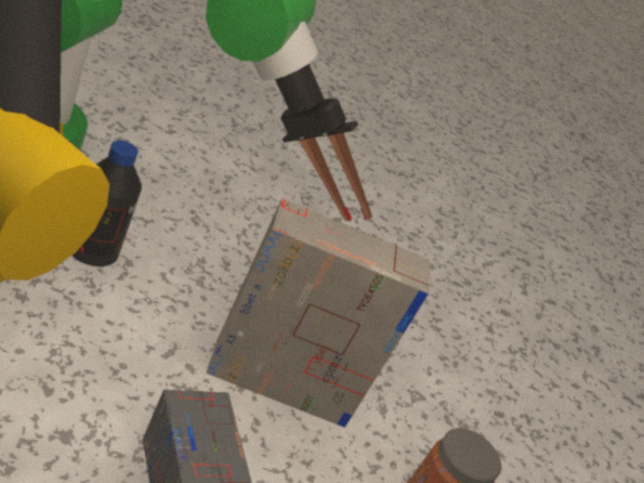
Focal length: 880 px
From this vantage point, how far off is the jar at (455,471)?
a: 839 millimeters b: 483 millimeters
a
The box at (318,314) is it farther from camera than pixel (640,439)?
a: Yes b: No
b
Tell me the distance from the camera to the bottle at (117,209).
a: 956 millimeters b: 2345 millimeters c: 1498 millimeters
a
what depth is pixel (160,173) at
a: 1197 millimeters b: 1682 millimeters
a
Tell me the depth offset from pixel (178,115) to pixel (462,9).
a: 999 millimeters b: 4586 millimeters c: 2759 millimeters d: 1660 millimeters
a
Which has the larger distance to the camera, pixel (346,1) or pixel (341,380)?
a: pixel (346,1) b: pixel (341,380)
a
What's the camera depth reading for pixel (109,12)?
a: 520 millimeters b: 1064 millimeters c: 254 millimeters d: 124 millimeters
b
